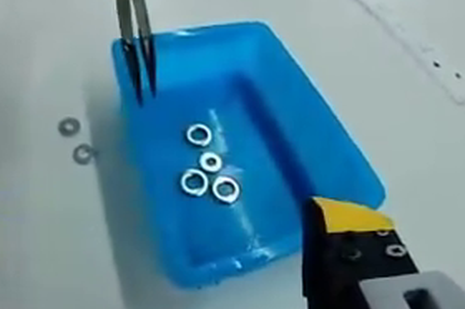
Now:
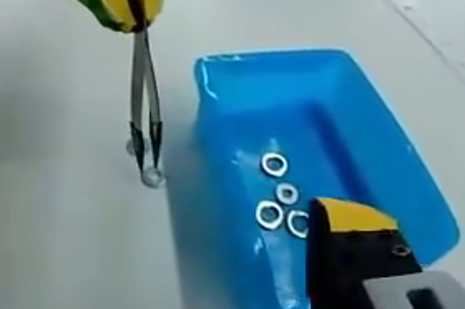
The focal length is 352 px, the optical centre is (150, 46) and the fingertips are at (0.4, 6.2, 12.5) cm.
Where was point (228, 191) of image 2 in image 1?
[152, 162]
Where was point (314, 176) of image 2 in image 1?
[239, 145]
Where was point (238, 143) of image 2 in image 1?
[161, 116]
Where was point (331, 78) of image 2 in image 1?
[250, 49]
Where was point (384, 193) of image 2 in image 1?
[311, 160]
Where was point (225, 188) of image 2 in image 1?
[149, 159]
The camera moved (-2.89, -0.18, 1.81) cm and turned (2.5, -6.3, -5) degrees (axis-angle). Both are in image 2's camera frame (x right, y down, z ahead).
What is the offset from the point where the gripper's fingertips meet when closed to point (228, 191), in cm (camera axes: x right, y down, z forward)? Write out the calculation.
Same point in image 1: (152, 162)
Lens distortion: too large to triangulate
Estimated depth ≈ 17.0 cm
Right of the camera ≈ 4.1 cm
Down from the camera ≈ 7.6 cm
From the fingertips = (right, down, depth) − fingertips = (4.1, 7.6, 17.0) − (0.4, 6.2, 12.5) = (3.7, 1.4, 4.5) cm
Is that point where the fingertips would close? no
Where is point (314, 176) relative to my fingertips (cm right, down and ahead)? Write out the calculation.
Same point in image 1: (239, 145)
Lens distortion: too large to triangulate
Estimated depth ≈ 20.8 cm
Right of the camera ≈ 11.1 cm
Down from the camera ≈ 8.8 cm
From the fingertips = (right, down, depth) − fingertips = (11.1, 8.8, 20.8) − (0.4, 6.2, 12.5) = (10.7, 2.6, 8.3) cm
Is that point where the fingertips would close? no
